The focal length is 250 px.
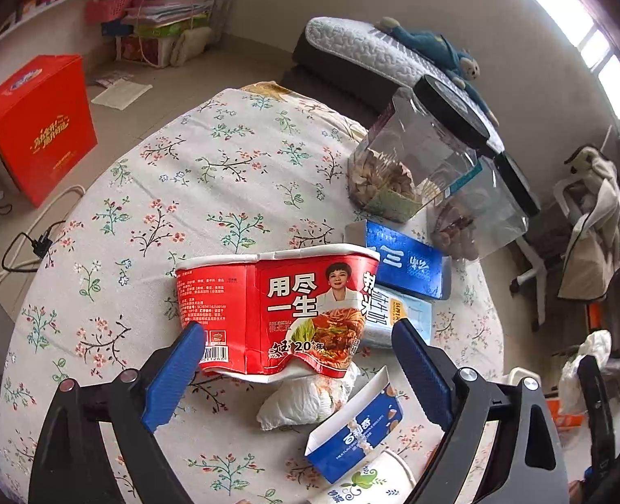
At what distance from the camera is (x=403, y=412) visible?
20.7 cm

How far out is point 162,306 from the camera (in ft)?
0.56

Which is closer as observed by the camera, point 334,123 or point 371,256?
point 371,256

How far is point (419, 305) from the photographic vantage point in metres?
0.23

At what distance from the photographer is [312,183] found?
0.923 feet

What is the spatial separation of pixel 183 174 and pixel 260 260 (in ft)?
0.48

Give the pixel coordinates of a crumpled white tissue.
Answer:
[304, 398]

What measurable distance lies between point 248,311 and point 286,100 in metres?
0.32

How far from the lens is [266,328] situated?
0.483 feet

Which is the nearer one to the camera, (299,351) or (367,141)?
(299,351)

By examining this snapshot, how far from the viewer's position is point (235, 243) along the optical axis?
21.8 cm

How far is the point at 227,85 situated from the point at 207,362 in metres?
0.93

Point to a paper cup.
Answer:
(365, 487)

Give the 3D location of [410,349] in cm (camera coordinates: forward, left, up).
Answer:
(9.4, -4.3, -4.1)

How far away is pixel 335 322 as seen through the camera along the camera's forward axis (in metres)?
0.14

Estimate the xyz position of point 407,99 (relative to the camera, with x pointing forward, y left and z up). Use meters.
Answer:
(0.200, -0.097, 0.150)

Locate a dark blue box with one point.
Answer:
(406, 264)

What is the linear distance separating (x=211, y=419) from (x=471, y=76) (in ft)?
3.32

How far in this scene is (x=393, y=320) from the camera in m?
0.21

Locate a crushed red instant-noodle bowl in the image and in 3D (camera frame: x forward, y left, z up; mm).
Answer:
(279, 312), at (150, 18, -37)

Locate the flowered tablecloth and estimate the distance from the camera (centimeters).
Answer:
(206, 170), 23.8 centimeters

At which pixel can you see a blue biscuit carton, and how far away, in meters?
[353,430], 0.156 meters

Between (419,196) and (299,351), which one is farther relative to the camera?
(419,196)
